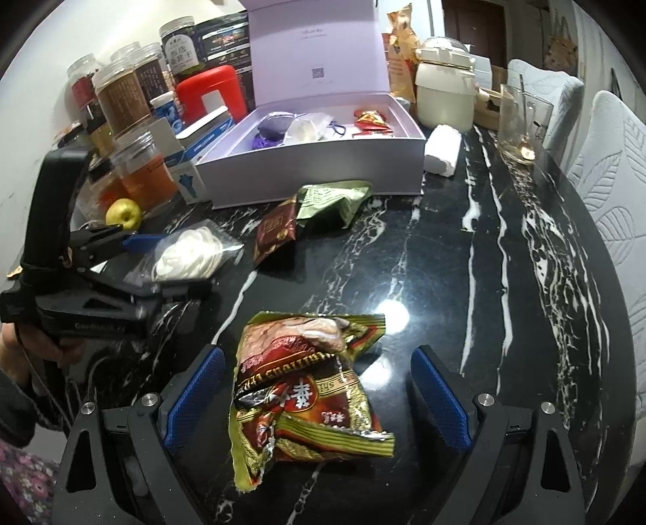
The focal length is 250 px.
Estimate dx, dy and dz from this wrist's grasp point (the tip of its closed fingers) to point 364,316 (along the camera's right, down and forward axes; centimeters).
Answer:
(2.2, -1.6, -1.0)

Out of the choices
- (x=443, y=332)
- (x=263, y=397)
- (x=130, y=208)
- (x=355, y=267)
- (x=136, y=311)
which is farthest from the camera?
(x=130, y=208)

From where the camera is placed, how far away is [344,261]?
0.177 meters

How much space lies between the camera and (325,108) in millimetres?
335

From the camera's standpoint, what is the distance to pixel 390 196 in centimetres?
21.8

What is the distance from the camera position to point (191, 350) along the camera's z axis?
0.149 metres

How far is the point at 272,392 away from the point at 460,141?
14.10 inches

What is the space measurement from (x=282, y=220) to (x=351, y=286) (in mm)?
75

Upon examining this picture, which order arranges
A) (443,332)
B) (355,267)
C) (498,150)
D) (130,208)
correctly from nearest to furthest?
(443,332) < (355,267) < (130,208) < (498,150)

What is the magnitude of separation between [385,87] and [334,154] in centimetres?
23.4

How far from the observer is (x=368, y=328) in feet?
0.378

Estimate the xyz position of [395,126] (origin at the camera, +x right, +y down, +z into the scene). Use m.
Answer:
(0.107, -0.207, 0.288)

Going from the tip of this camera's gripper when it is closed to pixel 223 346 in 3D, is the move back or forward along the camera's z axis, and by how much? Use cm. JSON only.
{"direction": "forward", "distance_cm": 1.9}

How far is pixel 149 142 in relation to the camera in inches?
8.49

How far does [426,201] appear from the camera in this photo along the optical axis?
0.681ft

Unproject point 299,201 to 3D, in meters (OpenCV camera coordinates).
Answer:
(-0.015, -0.062, 0.201)

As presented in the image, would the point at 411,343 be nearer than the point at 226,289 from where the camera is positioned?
Yes

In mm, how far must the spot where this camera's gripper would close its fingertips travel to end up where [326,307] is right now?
31

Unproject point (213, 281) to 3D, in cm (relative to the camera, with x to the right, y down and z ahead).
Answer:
(-8.2, 0.5, 18.4)

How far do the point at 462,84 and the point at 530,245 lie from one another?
0.824ft

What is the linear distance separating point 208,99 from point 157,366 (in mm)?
331

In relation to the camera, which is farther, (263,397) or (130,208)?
(130,208)

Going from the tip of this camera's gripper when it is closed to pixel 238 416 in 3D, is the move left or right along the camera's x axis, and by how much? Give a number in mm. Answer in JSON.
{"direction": "left", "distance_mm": 32}

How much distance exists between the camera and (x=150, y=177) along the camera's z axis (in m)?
0.239

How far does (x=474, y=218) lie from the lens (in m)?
0.186

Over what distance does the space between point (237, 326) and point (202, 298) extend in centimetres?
4.2

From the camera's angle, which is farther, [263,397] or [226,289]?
[226,289]
